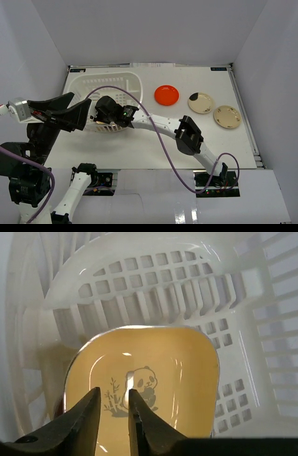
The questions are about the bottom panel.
Input: How big is the sideways gap from the hand to the bin seen at [136, 280], and which way? Tell me briefly.
Output: Approximately 0.021 metres right.
Input: What distance lies between the yellow plate seen at [174, 381] and the tips of the gripper? Tell me briefly.
Output: About 0.113 metres from the yellow plate seen at [174, 381].
Input: how much further forward from the jaw tips to the bin seen at [136, 280]
Tell me briefly.
Output: I'd say 0.191 metres.
